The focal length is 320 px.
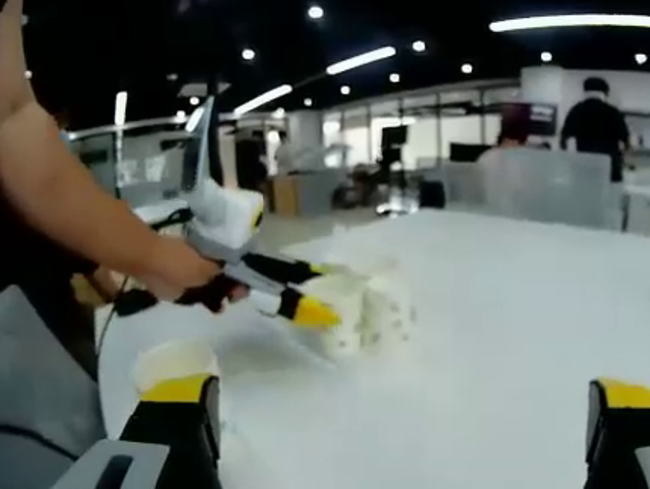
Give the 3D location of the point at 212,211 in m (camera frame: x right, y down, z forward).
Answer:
(-0.114, -0.032, 0.305)

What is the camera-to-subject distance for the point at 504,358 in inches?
11.89

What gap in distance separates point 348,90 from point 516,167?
5006mm

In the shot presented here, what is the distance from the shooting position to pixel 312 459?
220 millimetres

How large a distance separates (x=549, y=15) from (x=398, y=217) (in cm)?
310.9

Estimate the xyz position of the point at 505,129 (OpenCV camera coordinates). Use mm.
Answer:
(1614, -1081, 2466)

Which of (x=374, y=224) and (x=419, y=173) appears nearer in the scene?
(x=374, y=224)

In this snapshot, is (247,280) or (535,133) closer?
(247,280)

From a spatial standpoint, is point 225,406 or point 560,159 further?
point 560,159

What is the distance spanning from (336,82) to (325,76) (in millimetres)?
258

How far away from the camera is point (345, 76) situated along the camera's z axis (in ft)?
17.25

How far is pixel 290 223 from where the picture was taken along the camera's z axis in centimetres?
507.4

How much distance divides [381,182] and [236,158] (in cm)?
264.5

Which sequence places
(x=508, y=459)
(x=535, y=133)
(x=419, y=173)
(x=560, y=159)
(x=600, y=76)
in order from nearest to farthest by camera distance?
1. (x=508, y=459)
2. (x=560, y=159)
3. (x=535, y=133)
4. (x=600, y=76)
5. (x=419, y=173)

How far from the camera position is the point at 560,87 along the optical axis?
11.217 feet

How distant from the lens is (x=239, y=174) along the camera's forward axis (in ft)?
18.27

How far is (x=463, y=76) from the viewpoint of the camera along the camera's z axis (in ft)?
15.36

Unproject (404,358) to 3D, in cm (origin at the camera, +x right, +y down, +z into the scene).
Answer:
(8.7, 13.1, 34.3)

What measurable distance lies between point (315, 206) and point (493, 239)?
188.00 inches

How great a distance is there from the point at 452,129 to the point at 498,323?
17.921ft

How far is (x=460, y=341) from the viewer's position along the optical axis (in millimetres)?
354

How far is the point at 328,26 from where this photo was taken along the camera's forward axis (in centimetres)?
346.5

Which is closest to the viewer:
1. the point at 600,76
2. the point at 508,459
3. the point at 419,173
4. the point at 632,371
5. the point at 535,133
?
the point at 508,459
